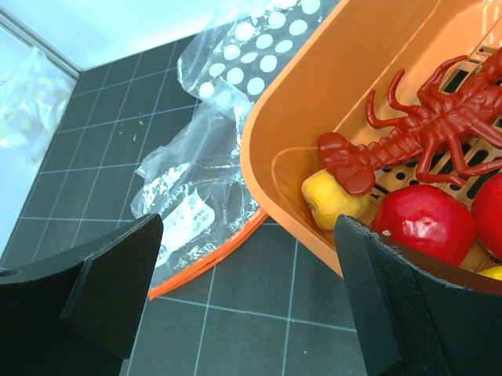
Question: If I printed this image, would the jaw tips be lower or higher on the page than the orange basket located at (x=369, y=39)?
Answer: The jaw tips are lower in the image.

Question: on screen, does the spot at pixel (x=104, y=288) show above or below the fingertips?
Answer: In the shot, the spot at pixel (x=104, y=288) is below the fingertips.

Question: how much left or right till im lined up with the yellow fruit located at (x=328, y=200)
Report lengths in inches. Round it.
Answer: Approximately 3 in right.

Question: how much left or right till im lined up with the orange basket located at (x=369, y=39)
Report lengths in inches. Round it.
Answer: Approximately 4 in right.

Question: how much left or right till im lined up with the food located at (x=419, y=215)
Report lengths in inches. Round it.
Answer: Approximately 5 in right.

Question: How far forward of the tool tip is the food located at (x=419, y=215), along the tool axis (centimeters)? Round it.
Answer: Something like 5 cm.

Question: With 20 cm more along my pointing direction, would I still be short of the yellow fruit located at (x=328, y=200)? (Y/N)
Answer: N

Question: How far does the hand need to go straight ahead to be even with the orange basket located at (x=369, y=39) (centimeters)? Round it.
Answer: Looks like 21 cm.

